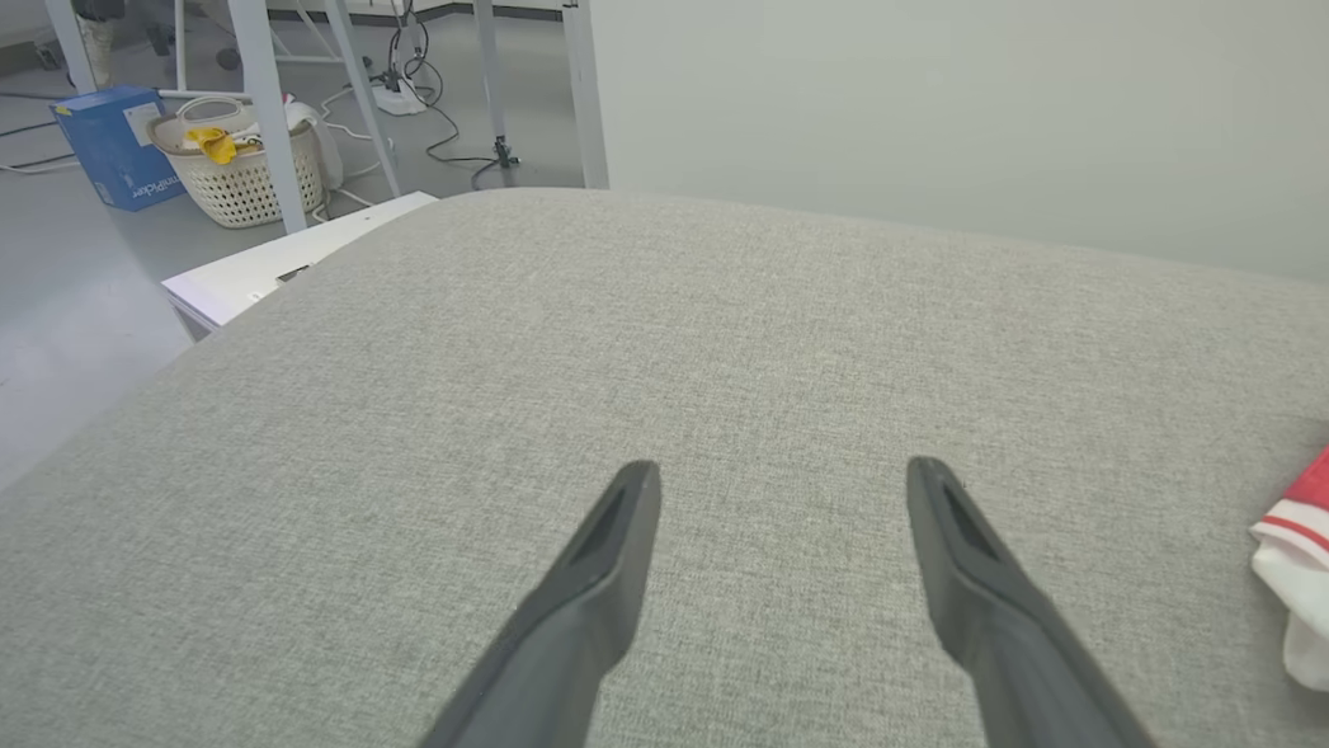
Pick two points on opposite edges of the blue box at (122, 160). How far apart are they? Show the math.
Actual size: about 19.3 cm
Opposite edges: (102, 90), (137, 210)
Size in the image = sqrt((137 - 102)^2 + (210 - 90)^2) = 125 px
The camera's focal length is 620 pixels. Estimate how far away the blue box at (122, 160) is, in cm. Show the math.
Distance from the camera = focal length * actual size / size in the image = 620 * 19.3 / 125 = 95.7 cm
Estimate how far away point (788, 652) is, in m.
0.16
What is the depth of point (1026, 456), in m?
0.21
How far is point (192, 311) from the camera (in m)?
0.58
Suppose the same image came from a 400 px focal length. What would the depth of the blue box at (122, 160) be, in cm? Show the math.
Distance from the camera = focal length * actual size / size in the image = 400 * 19.3 / 125 = 61.8 cm
